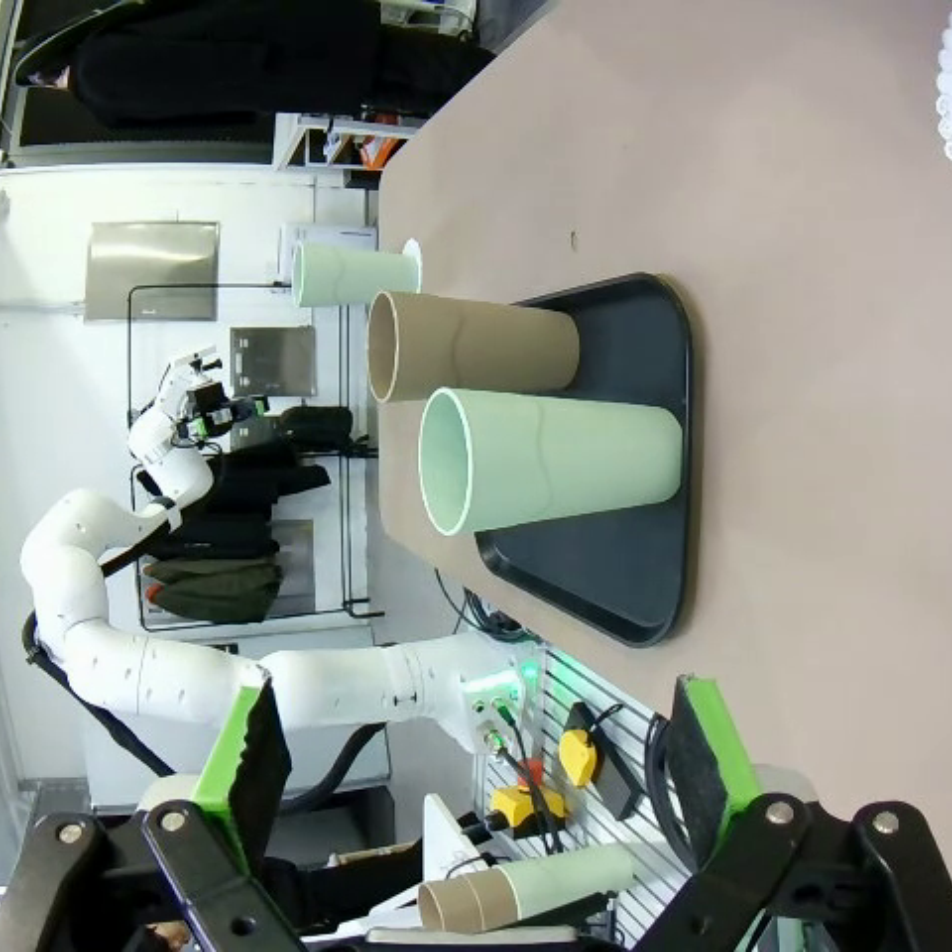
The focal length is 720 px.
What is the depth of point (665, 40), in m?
0.425
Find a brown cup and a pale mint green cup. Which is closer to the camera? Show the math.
Brown cup: pixel (429, 342), depth ≈ 50.9 cm
Pale mint green cup: pixel (504, 457), depth ≈ 39.2 cm
Depths: 39.2 < 50.9
Closer to the camera: pale mint green cup
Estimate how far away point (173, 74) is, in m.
1.842
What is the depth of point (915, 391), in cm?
29.1
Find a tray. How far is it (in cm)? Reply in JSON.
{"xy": [609, 570], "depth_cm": 54.8}
